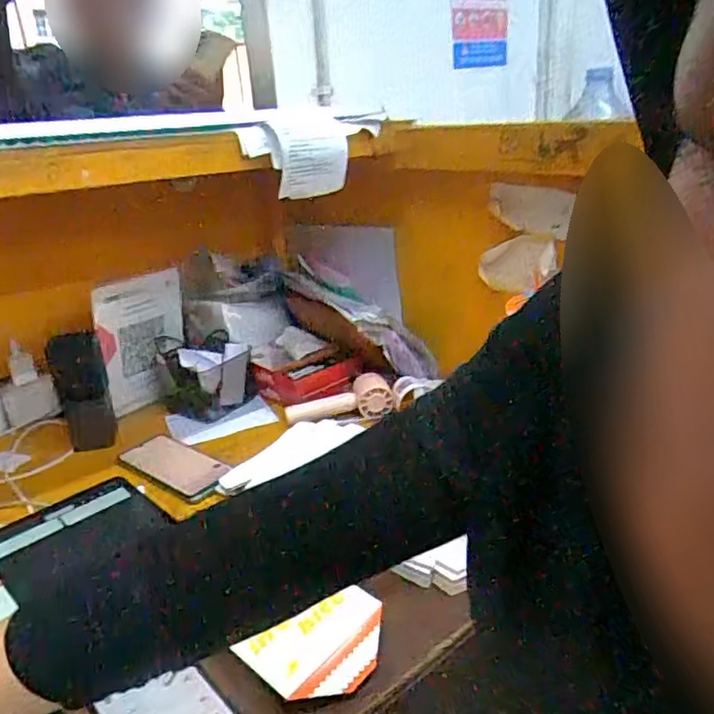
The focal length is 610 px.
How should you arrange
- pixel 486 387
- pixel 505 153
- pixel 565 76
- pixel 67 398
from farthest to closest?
pixel 565 76
pixel 67 398
pixel 505 153
pixel 486 387

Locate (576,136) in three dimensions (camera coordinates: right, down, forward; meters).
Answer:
(0.232, -0.233, 0.647)

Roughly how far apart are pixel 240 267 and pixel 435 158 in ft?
1.247

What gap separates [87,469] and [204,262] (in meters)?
0.359

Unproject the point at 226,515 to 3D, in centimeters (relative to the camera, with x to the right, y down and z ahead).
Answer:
(-7.0, 8.5, 32.9)

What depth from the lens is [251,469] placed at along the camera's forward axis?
74.4 centimetres

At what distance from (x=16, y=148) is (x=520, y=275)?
56.3 centimetres

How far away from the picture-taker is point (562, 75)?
5.674 ft

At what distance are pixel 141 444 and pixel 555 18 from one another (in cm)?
156.1

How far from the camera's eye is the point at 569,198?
69.8 centimetres

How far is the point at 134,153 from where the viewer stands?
618 mm

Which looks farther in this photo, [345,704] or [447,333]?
[447,333]

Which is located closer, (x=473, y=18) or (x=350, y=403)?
(x=350, y=403)

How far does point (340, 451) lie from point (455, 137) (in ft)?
1.897

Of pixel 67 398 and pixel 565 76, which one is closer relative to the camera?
pixel 67 398

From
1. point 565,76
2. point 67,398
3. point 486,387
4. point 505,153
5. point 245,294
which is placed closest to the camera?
point 486,387

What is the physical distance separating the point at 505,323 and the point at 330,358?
65.6cm

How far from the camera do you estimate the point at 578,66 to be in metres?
1.741

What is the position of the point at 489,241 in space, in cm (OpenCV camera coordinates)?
(18.7, -16.2, 86.2)

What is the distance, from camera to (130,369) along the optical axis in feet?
3.002

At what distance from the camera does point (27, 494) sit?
74.8 cm

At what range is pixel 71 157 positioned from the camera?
588 mm

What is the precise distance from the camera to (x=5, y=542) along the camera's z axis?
0.643 m
